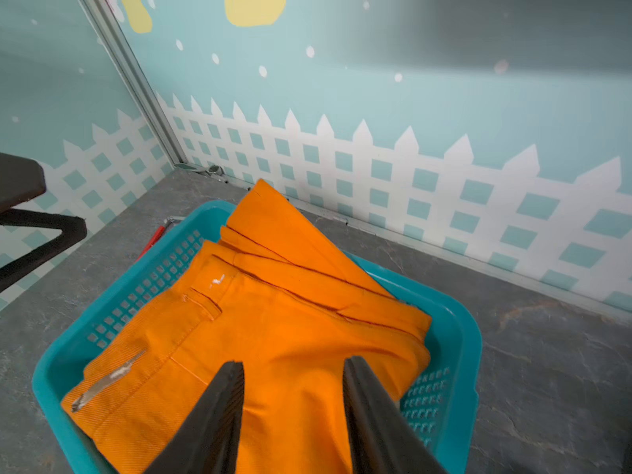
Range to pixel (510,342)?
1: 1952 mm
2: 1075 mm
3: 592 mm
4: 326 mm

4

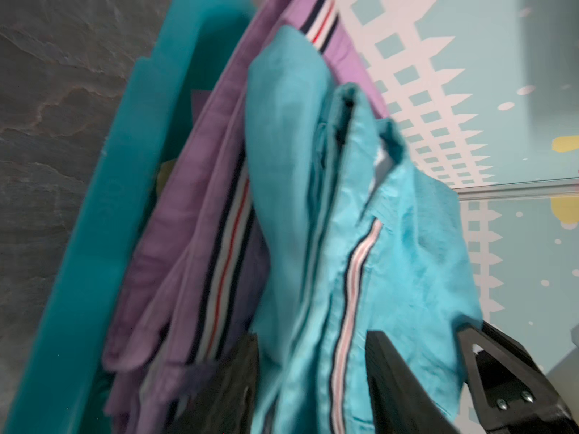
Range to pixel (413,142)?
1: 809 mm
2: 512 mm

2

